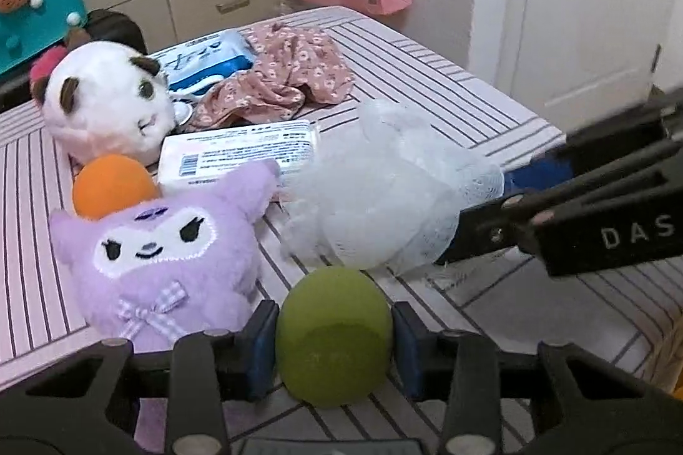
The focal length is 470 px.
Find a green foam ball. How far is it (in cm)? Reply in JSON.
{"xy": [333, 334], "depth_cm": 13.1}
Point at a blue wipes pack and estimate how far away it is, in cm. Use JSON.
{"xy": [207, 59], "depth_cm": 28.8}
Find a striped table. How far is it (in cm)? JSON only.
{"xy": [482, 93], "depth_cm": 30.2}
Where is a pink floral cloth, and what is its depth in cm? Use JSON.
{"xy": [276, 75], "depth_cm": 27.3}
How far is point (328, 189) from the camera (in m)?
0.18
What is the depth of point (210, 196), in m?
0.18
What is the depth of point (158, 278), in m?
0.15
